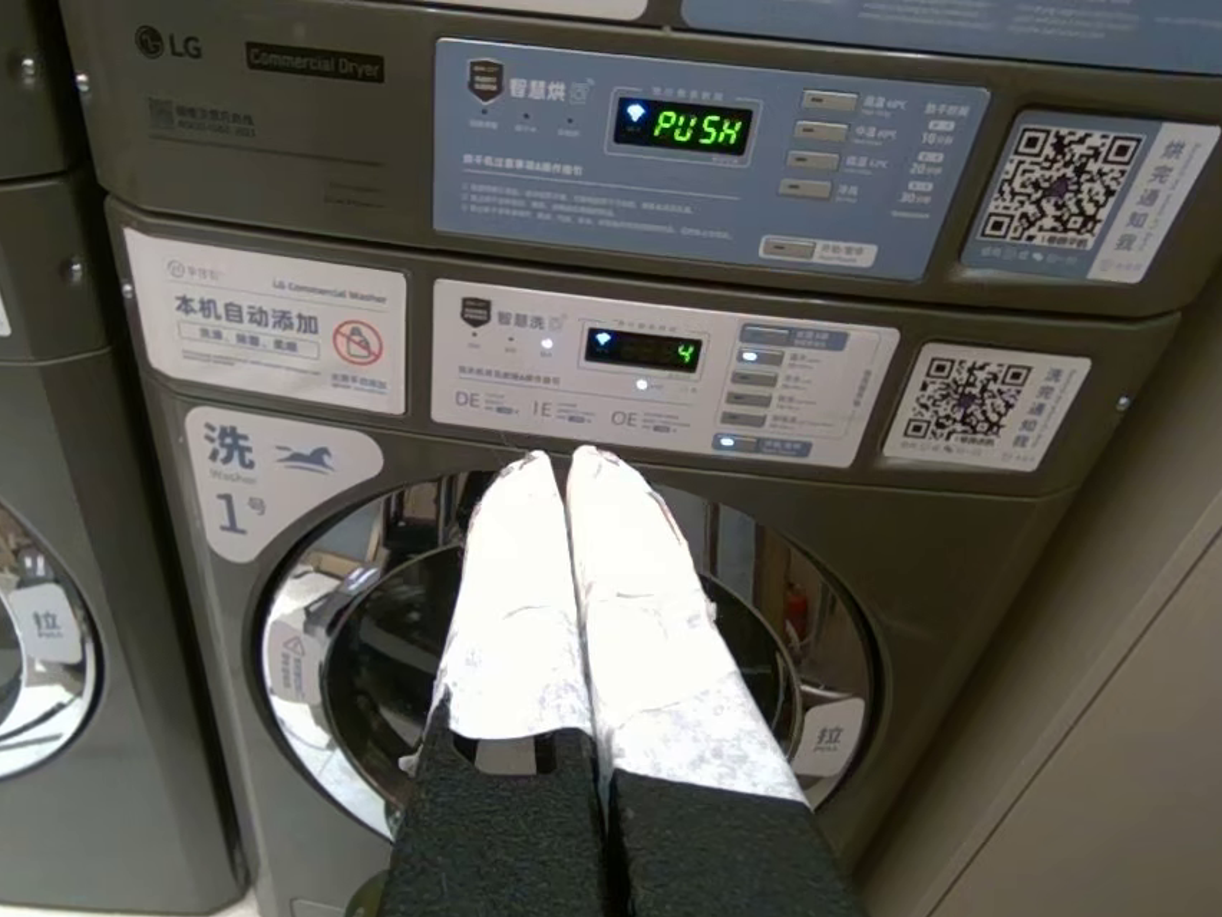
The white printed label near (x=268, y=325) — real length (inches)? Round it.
7

